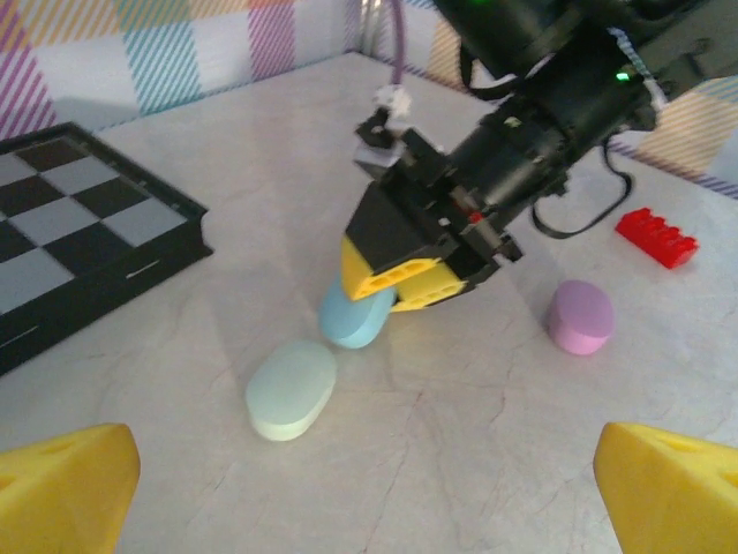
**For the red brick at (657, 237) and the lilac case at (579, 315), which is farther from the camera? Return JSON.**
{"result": "red brick"}

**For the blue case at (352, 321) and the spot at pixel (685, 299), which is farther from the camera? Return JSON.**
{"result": "spot at pixel (685, 299)"}

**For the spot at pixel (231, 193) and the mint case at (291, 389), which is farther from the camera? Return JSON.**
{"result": "spot at pixel (231, 193)"}

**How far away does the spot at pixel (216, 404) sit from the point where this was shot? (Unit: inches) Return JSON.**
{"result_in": 10.4}

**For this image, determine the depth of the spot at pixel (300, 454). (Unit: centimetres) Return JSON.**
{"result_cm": 24.8}

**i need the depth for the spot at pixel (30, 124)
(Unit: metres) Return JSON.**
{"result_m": 0.437}

